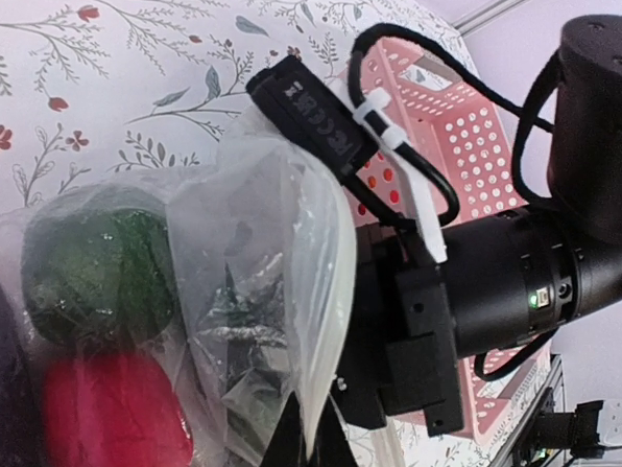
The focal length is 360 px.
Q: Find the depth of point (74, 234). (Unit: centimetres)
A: About 15 centimetres.
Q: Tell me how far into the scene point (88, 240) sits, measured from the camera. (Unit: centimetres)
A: Estimated at 15 centimetres.
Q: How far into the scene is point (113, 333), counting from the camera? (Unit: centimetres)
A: It's 14 centimetres away.
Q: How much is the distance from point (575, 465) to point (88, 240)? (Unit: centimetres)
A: Around 97 centimetres, point to point.
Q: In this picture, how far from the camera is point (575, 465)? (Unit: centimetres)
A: Depth: 54 centimetres.
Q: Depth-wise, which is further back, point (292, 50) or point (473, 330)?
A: Point (292, 50).
